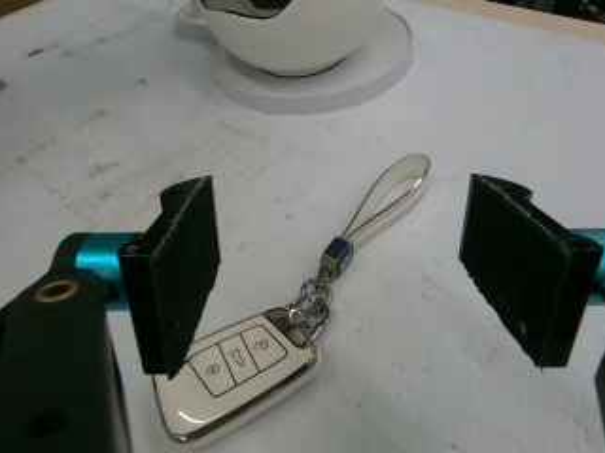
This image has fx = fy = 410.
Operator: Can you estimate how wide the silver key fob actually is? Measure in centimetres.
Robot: 3.8 centimetres.
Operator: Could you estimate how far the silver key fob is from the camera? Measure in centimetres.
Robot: 16.6 centimetres.
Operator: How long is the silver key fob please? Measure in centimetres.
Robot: 6.2 centimetres.
